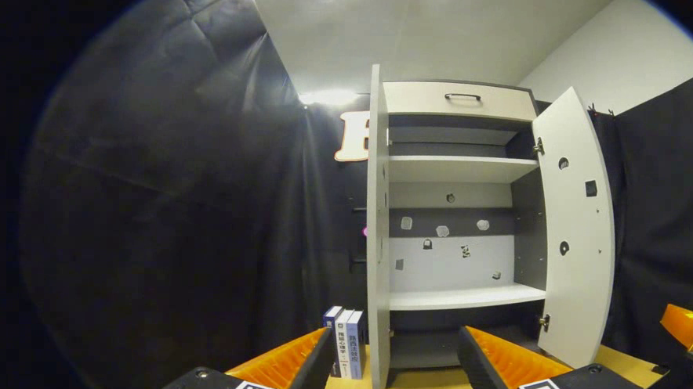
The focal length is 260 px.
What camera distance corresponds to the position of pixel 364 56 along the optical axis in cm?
230.6

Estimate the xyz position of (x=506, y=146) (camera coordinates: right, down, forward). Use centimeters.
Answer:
(58.8, -22.5, 79.1)

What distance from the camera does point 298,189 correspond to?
113.6cm

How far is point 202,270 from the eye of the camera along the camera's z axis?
61.2 cm

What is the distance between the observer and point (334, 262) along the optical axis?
104.4 cm

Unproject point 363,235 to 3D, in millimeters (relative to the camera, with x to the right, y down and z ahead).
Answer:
(70, 196, 1050)

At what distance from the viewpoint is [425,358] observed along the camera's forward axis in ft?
1.828

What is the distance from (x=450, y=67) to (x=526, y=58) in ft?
2.990

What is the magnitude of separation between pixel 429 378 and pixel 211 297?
73.4 centimetres

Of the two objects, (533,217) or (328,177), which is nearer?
(533,217)

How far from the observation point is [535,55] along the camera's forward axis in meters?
1.748

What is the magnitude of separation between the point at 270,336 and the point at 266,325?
0.055 meters

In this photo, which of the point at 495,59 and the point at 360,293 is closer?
the point at 360,293

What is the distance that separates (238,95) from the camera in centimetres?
78.3

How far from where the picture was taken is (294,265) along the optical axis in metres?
1.036

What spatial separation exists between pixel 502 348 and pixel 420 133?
784 millimetres

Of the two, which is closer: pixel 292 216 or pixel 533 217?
pixel 533 217
